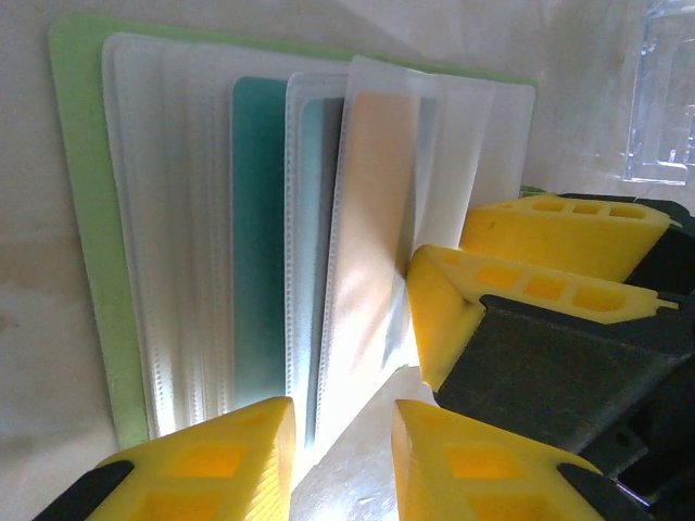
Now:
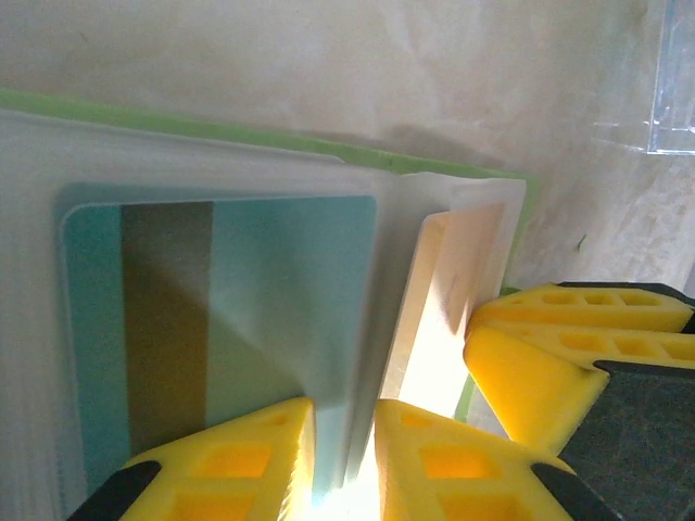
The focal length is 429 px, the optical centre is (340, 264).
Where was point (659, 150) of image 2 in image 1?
[633, 178]
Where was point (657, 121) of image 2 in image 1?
[631, 153]
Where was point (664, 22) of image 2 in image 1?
[636, 73]
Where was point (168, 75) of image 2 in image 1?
[329, 28]
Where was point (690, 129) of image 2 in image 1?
[657, 163]
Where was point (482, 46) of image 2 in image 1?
[507, 57]
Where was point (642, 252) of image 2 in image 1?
hidden
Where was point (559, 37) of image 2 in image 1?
[559, 64]
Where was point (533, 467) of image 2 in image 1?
on the gripper
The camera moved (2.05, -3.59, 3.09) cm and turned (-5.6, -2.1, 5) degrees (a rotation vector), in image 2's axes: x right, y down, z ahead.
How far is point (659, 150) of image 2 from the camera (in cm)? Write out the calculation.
Match in image 1: (633, 178)
Lens distortion: small
Corrected for the turn = (633, 178) rotated by (5.6, 2.1, -5) degrees = (654, 103)
Parallax in y = 103 - 150 = -47 px
Pixels from centre = 103 - 264 = -161 px
Depth = (focal length * move down - pixels from centre * move ahead) / parallax = (429 * (-3.59) - (-161) * 3.09) / (-47) = (-1540.11 - (-497.49)) / (-47) = -1042.62 / (-47) = 22.2 cm
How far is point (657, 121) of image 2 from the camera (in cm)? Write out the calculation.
Match in image 1: (631, 153)
Lens distortion: small
Corrected for the turn = (631, 153) rotated by (5.6, 2.1, -5) degrees = (652, 76)
Parallax in y = 76 - 121 = -45 px
Pixels from centre = 76 - 264 = -188 px
Depth = (focal length * move down - pixels from centre * move ahead) / parallax = (429 * (-3.59) - (-188) * 3.09) / (-45) = (-1540.11 - (-580.92)) / (-45) = -959.19 / (-45) = 21.3 cm
